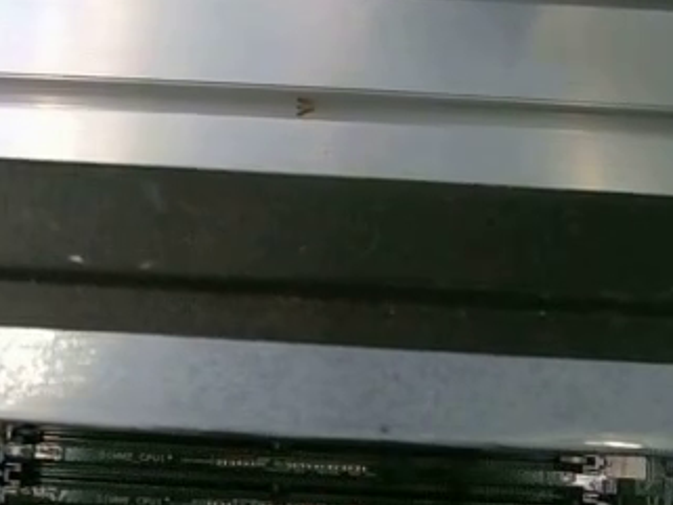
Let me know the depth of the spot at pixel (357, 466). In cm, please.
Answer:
around 19.7 centimeters
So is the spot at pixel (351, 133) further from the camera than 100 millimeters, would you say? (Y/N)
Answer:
Y
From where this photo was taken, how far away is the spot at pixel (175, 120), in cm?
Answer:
around 24.4 centimeters
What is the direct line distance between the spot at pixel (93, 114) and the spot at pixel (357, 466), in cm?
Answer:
around 12.8 centimeters
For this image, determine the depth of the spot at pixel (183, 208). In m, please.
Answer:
around 0.058 meters
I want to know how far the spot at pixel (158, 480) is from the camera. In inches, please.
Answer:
around 7.7 inches
